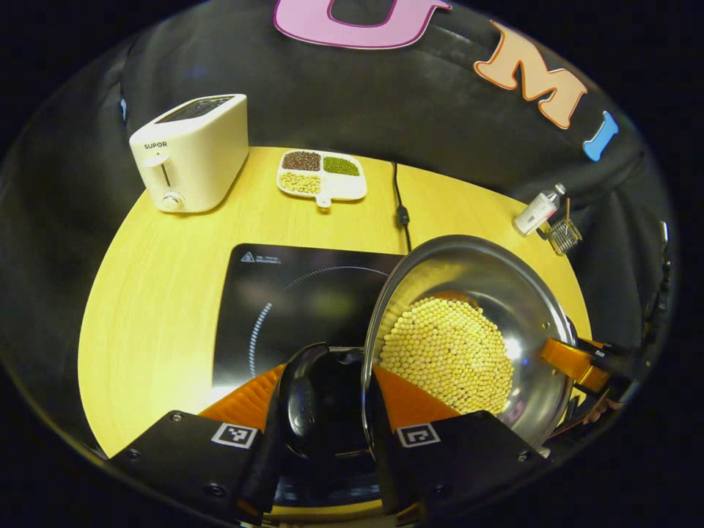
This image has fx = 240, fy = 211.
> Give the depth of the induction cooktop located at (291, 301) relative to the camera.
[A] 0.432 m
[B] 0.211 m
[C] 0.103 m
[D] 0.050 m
B
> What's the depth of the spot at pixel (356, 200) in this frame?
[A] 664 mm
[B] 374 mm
B
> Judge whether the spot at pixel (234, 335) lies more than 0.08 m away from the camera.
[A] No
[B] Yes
B
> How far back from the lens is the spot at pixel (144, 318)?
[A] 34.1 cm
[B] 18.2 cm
B
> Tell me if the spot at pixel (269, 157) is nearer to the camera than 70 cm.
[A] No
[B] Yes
B
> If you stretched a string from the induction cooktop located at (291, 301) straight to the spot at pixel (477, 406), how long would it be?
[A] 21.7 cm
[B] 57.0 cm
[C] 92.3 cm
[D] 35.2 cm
A
